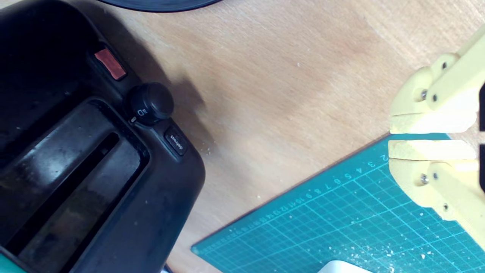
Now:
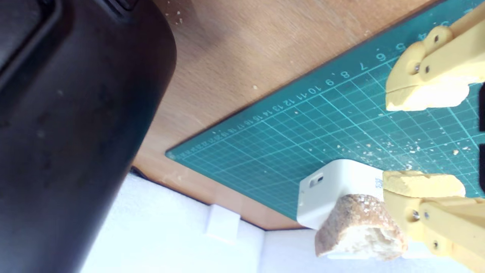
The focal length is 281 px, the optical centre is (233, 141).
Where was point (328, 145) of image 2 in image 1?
[321, 246]
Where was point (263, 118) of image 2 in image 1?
[267, 220]
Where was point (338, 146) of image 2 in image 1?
[329, 248]
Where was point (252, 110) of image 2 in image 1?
[258, 213]
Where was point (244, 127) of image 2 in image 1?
[253, 227]
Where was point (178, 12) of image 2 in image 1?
[208, 148]
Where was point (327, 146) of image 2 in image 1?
[321, 247]
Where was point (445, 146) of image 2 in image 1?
[413, 250]
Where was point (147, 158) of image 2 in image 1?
[176, 252]
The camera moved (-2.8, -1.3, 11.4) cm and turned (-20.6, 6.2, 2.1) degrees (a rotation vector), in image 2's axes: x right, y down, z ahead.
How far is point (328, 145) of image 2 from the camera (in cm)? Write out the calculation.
In image 1: (321, 246)
Lens distortion: small
Corrected for the turn = (321, 246) rotated by (20.6, -6.2, -2.1) degrees = (286, 137)
Parallax in x = 286 - 328 = -42 px
Pixels from centre = 286 - 233 = 53 px
Depth = (focal length * move right - pixels from centre * move ahead) / parallax = (281 * (-2.8) - 53 * 11.4) / (-42) = (-786.8 - 604.2) / (-42) = -1391 / (-42) = 33.1 cm
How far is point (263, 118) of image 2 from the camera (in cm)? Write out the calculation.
In image 1: (267, 220)
Lens distortion: small
Corrected for the turn = (267, 220) rotated by (20.6, -6.2, -2.1) degrees = (236, 116)
Parallax in x = 236 - 263 = -27 px
Pixels from centre = 236 - 233 = 3 px
Depth = (focal length * move right - pixels from centre * move ahead) / parallax = (281 * (-2.8) - 3 * 11.4) / (-27) = (-786.8 - 34.2) / (-27) = -821 / (-27) = 30.4 cm
